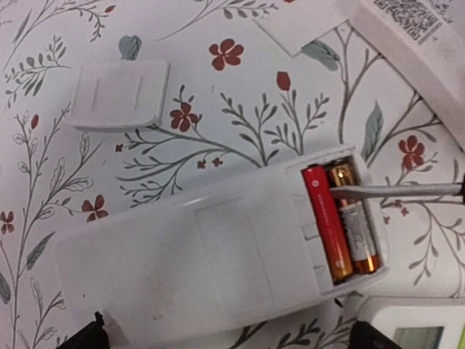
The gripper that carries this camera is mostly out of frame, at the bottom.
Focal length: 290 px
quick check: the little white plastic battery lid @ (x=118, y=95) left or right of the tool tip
Left.

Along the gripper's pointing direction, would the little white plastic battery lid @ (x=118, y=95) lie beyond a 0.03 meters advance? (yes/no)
Yes.

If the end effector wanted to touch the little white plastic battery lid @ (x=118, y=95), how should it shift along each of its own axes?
Left 0.051 meters, up 0.078 meters, forward 0.067 meters.

